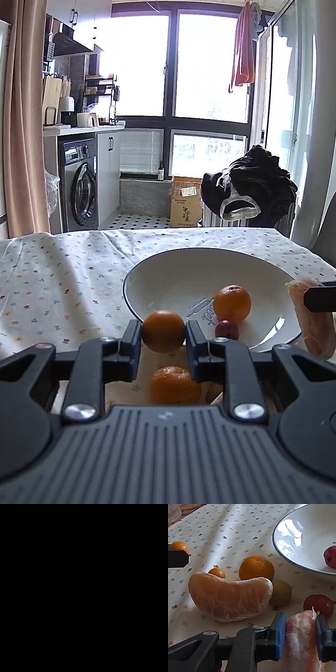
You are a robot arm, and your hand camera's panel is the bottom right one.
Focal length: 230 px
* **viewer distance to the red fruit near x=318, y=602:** 0.187 meters
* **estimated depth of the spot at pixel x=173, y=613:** 0.266 meters
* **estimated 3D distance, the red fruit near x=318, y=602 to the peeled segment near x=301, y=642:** 0.077 meters
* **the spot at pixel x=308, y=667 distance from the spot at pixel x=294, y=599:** 0.120 meters
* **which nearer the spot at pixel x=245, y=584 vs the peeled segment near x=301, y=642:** the peeled segment near x=301, y=642
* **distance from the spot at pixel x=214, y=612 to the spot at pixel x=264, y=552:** 0.124 meters
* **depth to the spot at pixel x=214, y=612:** 0.223 meters
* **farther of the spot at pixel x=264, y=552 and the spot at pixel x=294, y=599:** the spot at pixel x=264, y=552
